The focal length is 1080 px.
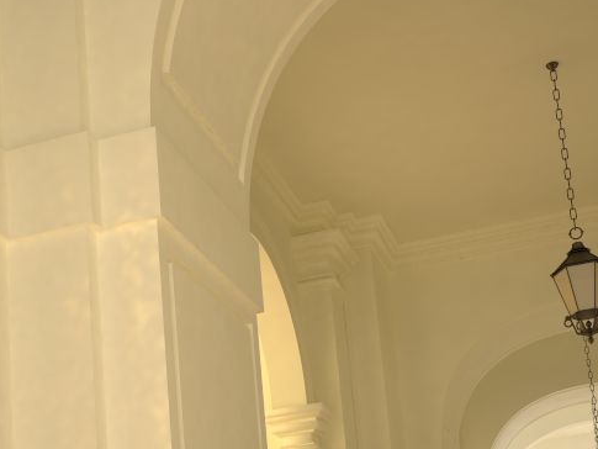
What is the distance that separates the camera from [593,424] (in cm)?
2374

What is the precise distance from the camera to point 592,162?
12.0 meters

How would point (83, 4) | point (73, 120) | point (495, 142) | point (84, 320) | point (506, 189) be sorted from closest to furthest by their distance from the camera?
1. point (84, 320)
2. point (73, 120)
3. point (83, 4)
4. point (495, 142)
5. point (506, 189)

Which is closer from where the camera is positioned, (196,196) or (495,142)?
(196,196)

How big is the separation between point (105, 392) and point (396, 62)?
5.78 m

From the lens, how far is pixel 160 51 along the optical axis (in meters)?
5.30

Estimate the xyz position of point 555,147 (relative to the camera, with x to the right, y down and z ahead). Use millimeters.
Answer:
(2598, -735, 11564)

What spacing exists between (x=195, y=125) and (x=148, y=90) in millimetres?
631

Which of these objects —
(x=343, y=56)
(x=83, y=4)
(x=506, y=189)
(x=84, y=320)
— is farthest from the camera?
(x=506, y=189)

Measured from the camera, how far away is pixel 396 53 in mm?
9681

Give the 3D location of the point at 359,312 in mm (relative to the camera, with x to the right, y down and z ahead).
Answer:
(692, 1005, 12503)

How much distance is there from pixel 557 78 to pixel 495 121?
816 millimetres

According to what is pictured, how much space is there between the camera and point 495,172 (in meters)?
12.0

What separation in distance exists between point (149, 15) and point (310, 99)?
4985 mm

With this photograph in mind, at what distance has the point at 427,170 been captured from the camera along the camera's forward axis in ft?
38.6

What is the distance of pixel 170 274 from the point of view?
495 cm

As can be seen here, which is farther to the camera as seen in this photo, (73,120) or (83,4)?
(83,4)

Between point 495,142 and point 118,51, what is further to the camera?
point 495,142

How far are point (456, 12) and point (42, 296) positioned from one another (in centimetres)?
539

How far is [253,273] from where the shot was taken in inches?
240

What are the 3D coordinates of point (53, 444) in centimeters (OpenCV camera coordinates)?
(-106, 93, 453)

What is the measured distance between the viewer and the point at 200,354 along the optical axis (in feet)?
16.7

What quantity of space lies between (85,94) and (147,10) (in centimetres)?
48
